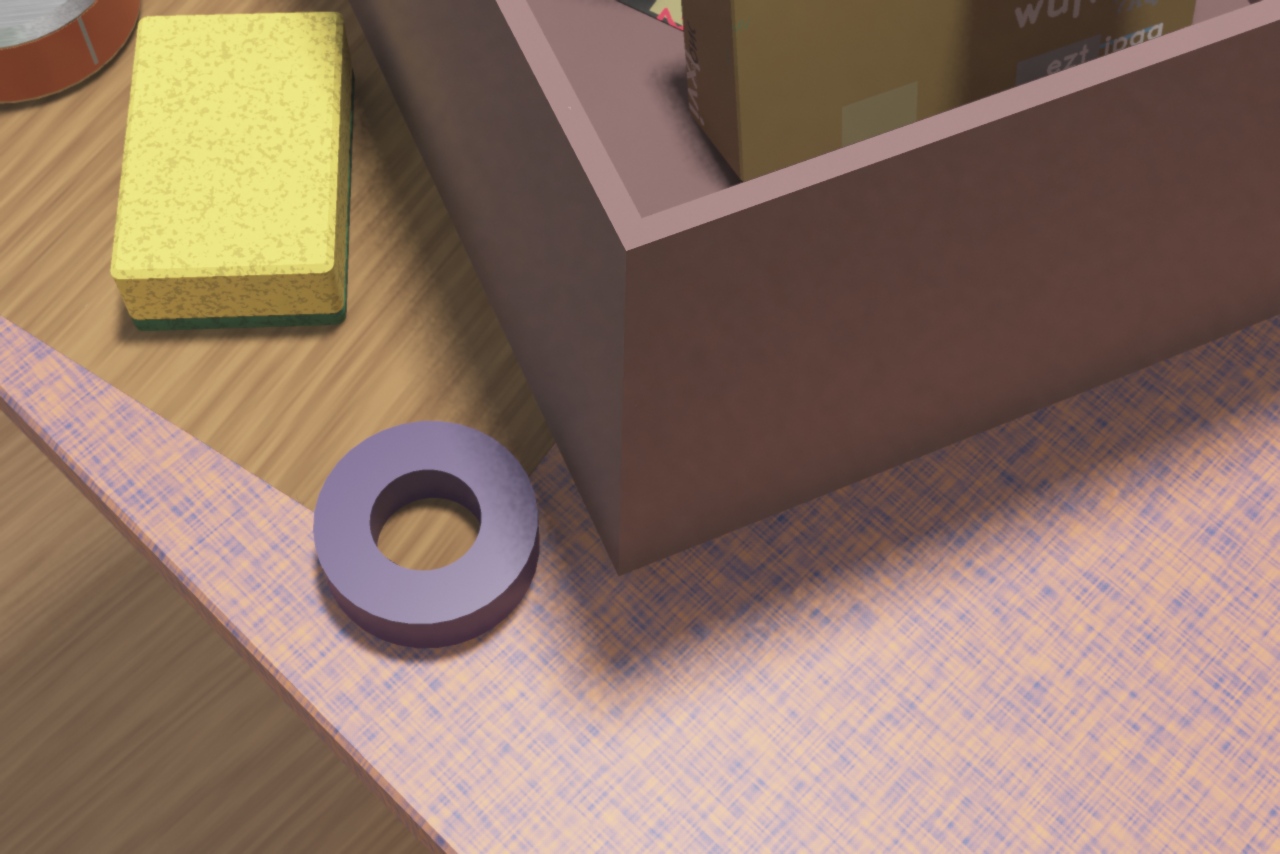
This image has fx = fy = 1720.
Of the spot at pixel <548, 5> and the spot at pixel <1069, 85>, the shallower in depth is the spot at pixel <1069, 85>.
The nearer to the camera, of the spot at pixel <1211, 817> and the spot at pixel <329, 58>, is the spot at pixel <1211, 817>.
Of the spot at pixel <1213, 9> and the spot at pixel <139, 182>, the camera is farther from the spot at pixel <1213, 9>.
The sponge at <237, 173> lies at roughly 0.530m from the camera.
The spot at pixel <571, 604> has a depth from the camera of 0.501m.
